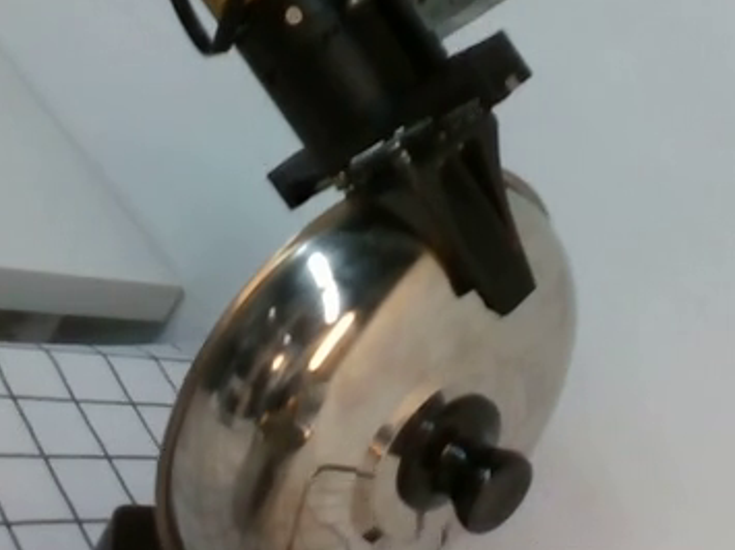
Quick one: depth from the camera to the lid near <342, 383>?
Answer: It's roughly 0.432 m from the lens.
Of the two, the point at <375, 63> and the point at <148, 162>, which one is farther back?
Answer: It would be the point at <148, 162>.
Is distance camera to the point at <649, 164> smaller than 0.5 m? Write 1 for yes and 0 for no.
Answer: 0
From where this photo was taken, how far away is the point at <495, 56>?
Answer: The camera is 0.409 m from the point at <495, 56>.
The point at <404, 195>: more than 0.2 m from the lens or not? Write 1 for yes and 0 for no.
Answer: 1
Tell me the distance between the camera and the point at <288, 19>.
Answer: Somewhere near 0.410 m.
